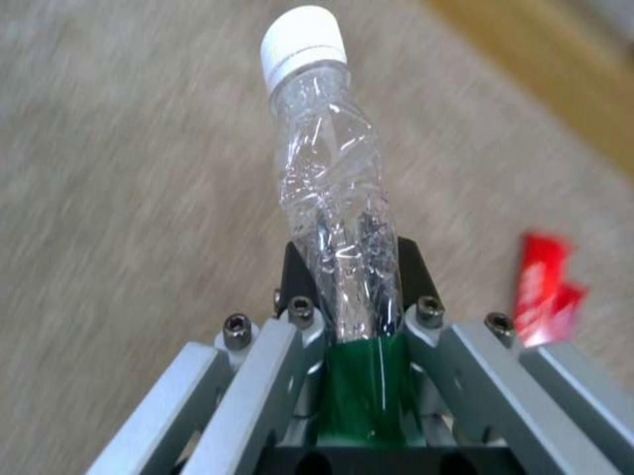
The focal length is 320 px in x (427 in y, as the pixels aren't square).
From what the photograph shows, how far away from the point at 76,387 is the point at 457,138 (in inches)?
18.08

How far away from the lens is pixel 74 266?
215 millimetres

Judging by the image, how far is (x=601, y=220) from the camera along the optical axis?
48.9 cm

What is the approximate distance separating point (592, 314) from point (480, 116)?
0.833ft

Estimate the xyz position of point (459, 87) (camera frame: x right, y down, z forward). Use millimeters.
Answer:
(231, -183, 515)

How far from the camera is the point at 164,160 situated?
0.903 feet

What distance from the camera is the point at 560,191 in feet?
1.58

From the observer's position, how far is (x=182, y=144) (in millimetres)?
289

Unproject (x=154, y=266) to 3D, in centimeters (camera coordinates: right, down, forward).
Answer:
(-12.0, 1.7, 23.3)

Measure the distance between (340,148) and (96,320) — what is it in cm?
18.7

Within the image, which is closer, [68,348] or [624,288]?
[68,348]

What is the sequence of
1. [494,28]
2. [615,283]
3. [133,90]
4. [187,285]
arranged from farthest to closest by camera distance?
[494,28] → [615,283] → [133,90] → [187,285]

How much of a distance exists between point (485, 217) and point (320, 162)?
0.34 metres

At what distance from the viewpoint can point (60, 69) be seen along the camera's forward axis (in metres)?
0.28

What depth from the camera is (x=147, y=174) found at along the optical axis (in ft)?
0.87

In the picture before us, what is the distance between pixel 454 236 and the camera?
0.36 metres

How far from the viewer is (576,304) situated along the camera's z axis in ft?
1.18

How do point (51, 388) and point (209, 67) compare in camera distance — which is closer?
point (51, 388)

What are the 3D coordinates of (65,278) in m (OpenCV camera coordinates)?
(-0.169, 0.021, 0.210)

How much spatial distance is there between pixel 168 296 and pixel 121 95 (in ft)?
0.53

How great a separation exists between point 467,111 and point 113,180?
0.47m

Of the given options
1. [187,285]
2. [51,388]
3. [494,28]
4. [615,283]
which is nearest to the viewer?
[51,388]

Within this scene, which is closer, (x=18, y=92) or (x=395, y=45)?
(x=18, y=92)
